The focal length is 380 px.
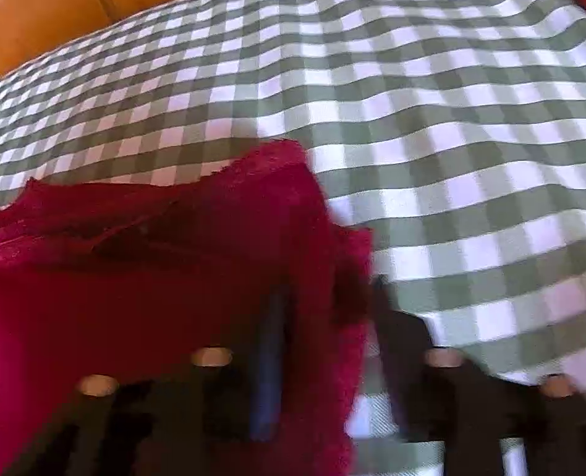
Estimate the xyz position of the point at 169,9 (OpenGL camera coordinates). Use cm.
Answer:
(-12.0, 20.6, -29.3)

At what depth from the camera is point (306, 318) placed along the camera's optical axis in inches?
4.50

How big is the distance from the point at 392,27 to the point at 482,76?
0.226 ft

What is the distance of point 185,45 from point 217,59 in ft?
0.146

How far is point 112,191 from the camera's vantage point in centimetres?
18.0

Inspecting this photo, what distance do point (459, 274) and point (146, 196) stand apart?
13.9 centimetres

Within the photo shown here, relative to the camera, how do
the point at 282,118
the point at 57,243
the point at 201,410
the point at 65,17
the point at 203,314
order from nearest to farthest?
the point at 201,410
the point at 203,314
the point at 57,243
the point at 282,118
the point at 65,17

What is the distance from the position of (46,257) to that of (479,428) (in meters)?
0.185

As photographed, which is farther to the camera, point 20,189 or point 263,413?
point 20,189

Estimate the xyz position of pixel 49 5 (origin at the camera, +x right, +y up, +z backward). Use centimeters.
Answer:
(-31.6, 27.3, -33.5)

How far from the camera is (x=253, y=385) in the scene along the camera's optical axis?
7.9 centimetres

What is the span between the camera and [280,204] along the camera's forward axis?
143mm

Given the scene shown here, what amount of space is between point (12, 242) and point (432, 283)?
7.99 inches

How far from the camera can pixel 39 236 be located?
0.162 metres

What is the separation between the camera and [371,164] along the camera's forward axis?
169mm

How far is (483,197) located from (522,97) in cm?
7.4

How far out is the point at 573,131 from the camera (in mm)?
150

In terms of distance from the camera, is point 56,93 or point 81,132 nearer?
point 81,132

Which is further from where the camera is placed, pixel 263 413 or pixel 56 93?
pixel 56 93

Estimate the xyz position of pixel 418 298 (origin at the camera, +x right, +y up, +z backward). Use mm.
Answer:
(46, -24, -136)

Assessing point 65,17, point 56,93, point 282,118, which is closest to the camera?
point 282,118

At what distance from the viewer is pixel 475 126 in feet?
0.532

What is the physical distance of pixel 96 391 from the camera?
7.1cm
